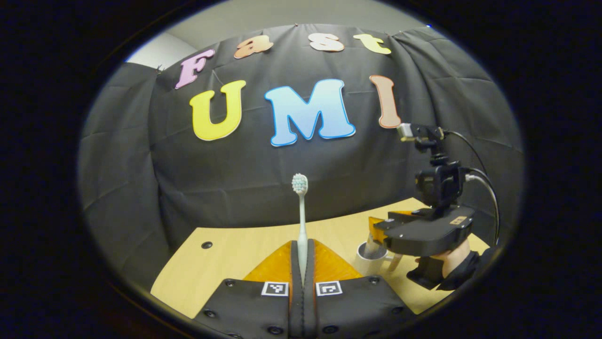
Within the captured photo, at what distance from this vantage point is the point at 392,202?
0.756 metres

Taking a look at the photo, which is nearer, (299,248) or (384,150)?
(299,248)

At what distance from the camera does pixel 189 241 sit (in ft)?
1.655

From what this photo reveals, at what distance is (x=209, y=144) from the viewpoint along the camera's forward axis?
665 mm

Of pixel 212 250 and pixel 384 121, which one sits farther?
pixel 384 121

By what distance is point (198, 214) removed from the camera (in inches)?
29.08

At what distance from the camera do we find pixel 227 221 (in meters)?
0.755

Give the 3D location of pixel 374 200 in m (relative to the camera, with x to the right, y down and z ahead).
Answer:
(0.400, 0.172, 0.747)

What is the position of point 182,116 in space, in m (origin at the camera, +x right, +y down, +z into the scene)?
(-0.706, -0.381, 0.618)

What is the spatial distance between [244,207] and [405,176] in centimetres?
92.2

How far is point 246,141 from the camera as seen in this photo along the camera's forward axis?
0.675 meters

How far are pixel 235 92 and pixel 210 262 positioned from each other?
891 millimetres

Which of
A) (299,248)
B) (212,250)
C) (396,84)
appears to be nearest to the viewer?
(299,248)

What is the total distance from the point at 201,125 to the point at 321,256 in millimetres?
856

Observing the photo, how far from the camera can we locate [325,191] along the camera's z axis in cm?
73.0

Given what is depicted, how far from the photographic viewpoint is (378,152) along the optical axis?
27.34 inches

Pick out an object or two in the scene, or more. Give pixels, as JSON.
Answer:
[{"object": "white cup", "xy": [372, 263]}, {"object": "pale toothbrush", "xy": [302, 221]}]

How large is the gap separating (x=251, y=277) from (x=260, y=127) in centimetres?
69.1
